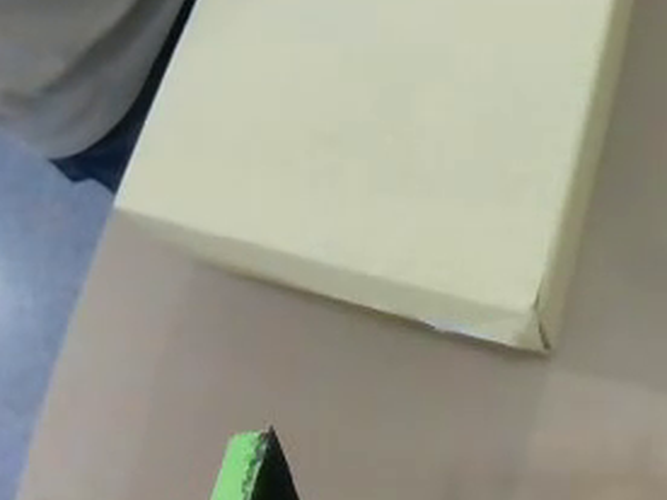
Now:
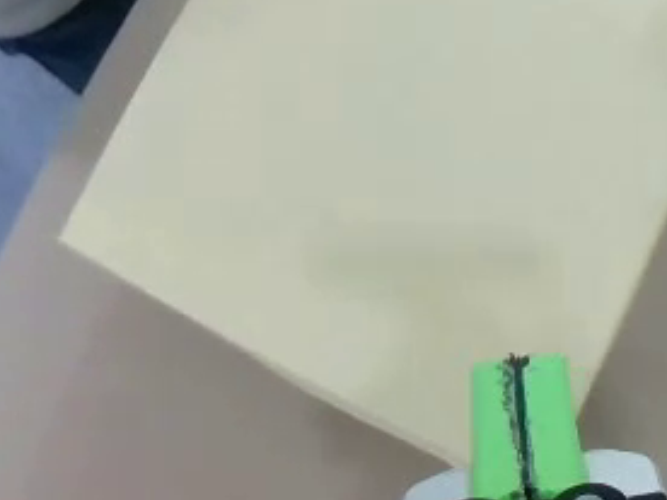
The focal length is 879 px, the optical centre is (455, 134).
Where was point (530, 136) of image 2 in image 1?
[473, 48]
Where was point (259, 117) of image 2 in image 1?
[265, 84]
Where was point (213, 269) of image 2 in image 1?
[246, 201]
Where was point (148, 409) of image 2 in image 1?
[225, 394]
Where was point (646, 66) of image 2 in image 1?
out of view
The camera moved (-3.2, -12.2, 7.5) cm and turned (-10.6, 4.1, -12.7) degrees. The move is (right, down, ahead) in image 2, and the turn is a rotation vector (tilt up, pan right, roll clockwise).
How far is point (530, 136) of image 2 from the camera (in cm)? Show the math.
Match in image 1: (473, 48)
Lens distortion: small
Without the rotation = (473, 48) rotated by (10.6, -4.1, 12.7) degrees = (448, -121)
Parallax in y = -121 − 136 = -257 px
Pixels from centre = -121 − 134 = -255 px
Depth = (focal length × move down − pixels from centre × move ahead) / parallax = (879 × (-12.2) − (-255) × 7.5) / (-257) = (-10723.8 − (-1912.5)) / (-257) = -8811.3 / (-257) = 34.3 cm
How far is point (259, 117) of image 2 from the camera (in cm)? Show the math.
Match in image 1: (265, 84)
Lens distortion: small
Without the rotation = (265, 84) rotated by (10.6, -4.1, 12.7) degrees = (226, -135)
Parallax in y = -135 − 117 = -252 px
Pixels from centre = -135 − 134 = -269 px
Depth = (focal length × move down − pixels from centre × move ahead) / parallax = (879 × (-12.2) − (-269) × 7.5) / (-252) = (-10723.8 − (-2017.5)) / (-252) = -8706.3 / (-252) = 34.5 cm
